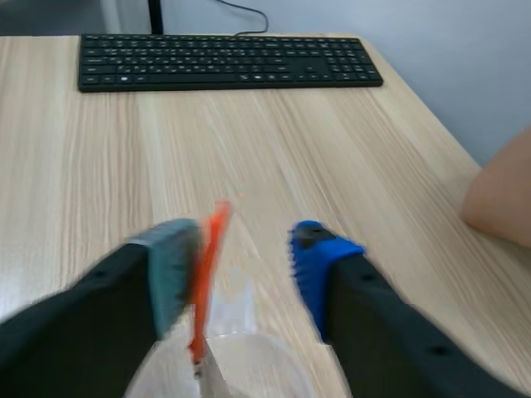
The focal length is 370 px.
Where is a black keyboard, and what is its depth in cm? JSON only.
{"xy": [228, 62], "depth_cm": 51.3}
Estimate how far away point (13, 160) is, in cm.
37.0
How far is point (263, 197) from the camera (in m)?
0.39
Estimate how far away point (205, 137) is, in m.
0.43
